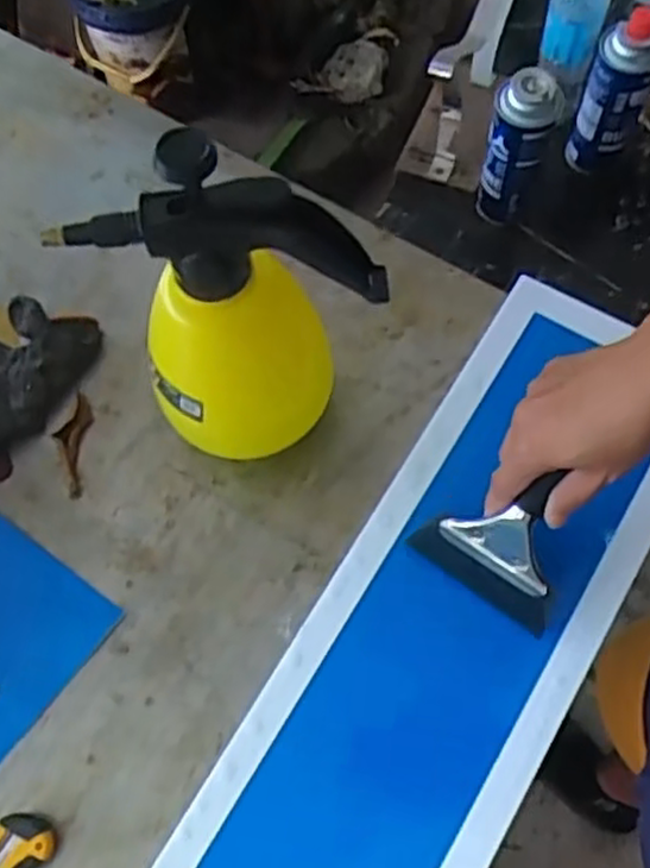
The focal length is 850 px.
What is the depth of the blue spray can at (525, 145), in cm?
90.9
